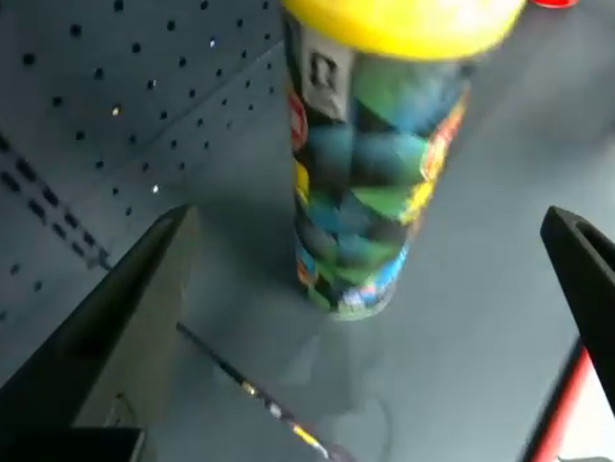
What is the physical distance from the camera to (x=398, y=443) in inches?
9.65

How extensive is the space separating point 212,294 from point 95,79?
0.141 metres

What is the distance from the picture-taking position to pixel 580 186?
0.334 metres

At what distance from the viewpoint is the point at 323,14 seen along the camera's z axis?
0.119 meters

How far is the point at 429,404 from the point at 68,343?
224 mm

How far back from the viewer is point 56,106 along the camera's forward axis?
239mm

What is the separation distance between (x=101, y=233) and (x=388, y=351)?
204 mm

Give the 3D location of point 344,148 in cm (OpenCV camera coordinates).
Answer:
(1.3, -2.8, 15.6)

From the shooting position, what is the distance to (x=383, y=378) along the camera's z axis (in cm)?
26.4

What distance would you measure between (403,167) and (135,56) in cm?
18.2

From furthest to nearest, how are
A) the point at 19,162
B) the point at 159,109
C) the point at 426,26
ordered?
1. the point at 159,109
2. the point at 19,162
3. the point at 426,26

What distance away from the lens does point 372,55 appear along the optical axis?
0.400ft

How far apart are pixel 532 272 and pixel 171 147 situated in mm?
265

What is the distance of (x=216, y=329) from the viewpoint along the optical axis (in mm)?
284

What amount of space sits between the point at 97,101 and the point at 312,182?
14.9 cm

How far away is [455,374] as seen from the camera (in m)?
0.264

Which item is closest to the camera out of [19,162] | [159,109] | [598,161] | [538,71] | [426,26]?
[426,26]

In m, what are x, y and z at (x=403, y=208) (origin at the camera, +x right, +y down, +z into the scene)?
(0.041, -0.009, 0.184)

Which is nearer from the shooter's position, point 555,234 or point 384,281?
point 555,234

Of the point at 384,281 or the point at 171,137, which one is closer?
the point at 384,281

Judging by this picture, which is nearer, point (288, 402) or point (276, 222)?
point (288, 402)

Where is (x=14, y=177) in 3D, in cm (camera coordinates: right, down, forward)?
(-15.0, -2.7, 24.2)

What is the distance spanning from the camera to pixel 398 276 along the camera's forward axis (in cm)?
30.0
